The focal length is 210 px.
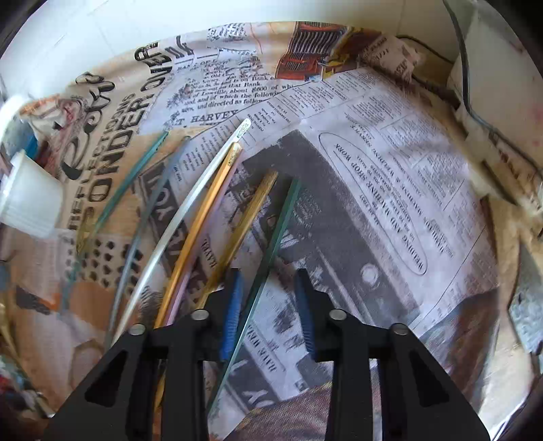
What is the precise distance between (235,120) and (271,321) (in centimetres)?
16.5

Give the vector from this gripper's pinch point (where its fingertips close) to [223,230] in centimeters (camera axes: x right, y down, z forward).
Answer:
(-2.9, -3.2, 0.9)

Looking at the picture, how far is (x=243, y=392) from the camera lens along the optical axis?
0.341 ft

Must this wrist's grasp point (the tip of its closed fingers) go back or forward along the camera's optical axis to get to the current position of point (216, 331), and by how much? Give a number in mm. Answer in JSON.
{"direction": "back", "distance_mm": 58}

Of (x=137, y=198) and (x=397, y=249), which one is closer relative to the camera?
(x=397, y=249)

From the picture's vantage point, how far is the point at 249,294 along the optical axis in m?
0.12

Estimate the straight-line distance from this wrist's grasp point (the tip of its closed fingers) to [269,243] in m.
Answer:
0.03

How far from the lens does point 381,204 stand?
5.29 inches

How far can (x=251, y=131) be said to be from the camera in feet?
0.54

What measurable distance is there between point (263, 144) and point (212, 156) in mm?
42

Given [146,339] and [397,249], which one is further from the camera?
[397,249]

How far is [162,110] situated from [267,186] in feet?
0.55

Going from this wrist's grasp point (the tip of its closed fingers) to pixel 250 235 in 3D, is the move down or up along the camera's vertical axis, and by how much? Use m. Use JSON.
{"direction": "up", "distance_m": 0.029}

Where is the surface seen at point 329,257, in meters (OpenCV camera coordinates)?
(0.040, 0.021, 0.128)

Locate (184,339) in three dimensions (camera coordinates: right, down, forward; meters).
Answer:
(-0.029, 0.041, 0.063)

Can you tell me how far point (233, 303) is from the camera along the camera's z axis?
91 millimetres

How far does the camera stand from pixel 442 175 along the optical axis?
13.7 cm

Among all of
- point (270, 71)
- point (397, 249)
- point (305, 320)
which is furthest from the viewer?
point (270, 71)

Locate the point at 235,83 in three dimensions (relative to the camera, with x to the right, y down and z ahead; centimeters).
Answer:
(-3.4, -15.5, 19.2)

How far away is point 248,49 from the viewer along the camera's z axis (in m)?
0.21

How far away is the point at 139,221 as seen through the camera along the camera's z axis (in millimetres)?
149

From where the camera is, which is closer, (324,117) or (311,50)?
(324,117)

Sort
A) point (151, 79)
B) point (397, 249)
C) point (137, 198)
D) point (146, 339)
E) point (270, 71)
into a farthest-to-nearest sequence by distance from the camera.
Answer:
point (151, 79) > point (270, 71) > point (137, 198) > point (397, 249) > point (146, 339)

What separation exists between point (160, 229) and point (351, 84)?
0.24 metres

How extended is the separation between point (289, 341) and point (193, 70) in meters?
0.32

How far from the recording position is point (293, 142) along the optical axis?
0.512 ft
